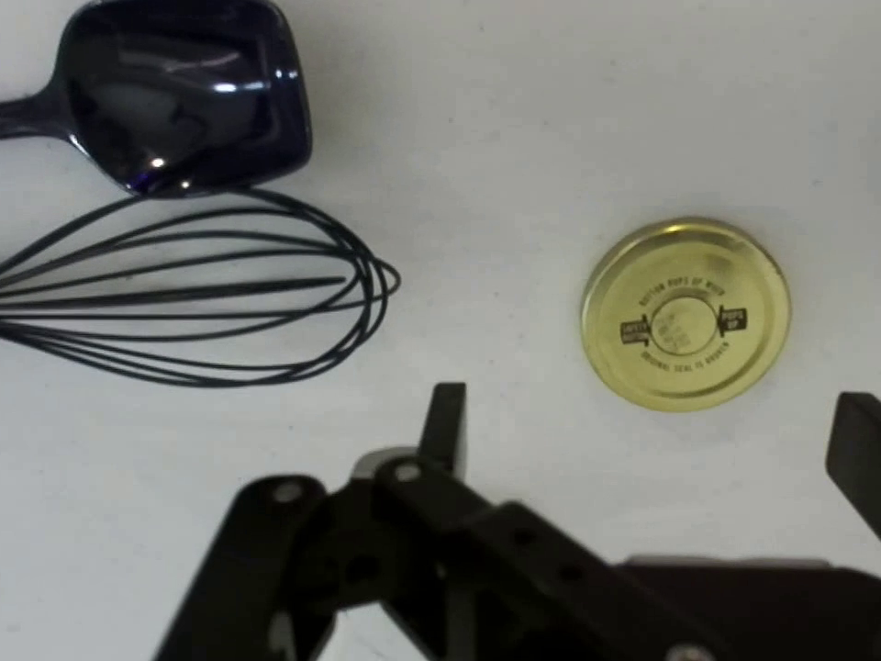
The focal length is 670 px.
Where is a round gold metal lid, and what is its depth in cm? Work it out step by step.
Location: (686, 301)
Opposite edges: (582, 314), (789, 314)
Size in pixels = 789 - 582 = 207 px
Real size ≈ 6.7 cm
Depth = focal length * real size / size in pixels = 670 * 6.7 / 207 = 21.7 cm
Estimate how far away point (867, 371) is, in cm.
23.7
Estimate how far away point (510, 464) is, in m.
0.26
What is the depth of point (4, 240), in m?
0.22
